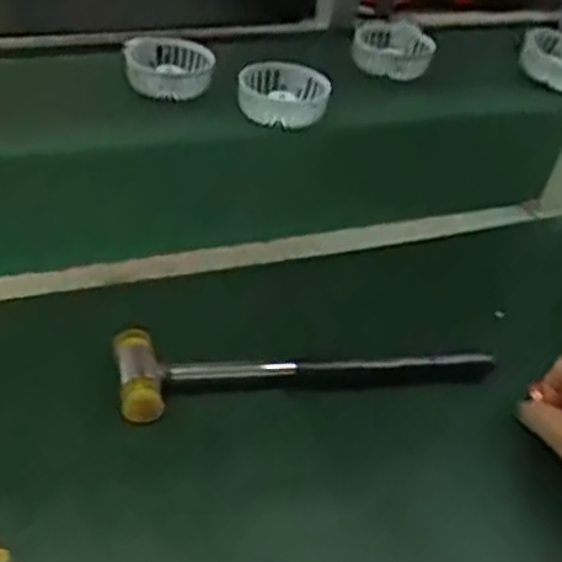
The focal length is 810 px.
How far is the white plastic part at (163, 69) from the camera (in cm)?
81.1
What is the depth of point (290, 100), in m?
0.770
